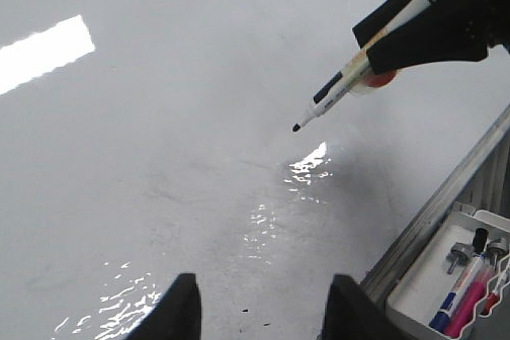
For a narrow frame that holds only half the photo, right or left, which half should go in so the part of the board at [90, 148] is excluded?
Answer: right
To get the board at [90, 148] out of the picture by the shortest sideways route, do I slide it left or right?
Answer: left
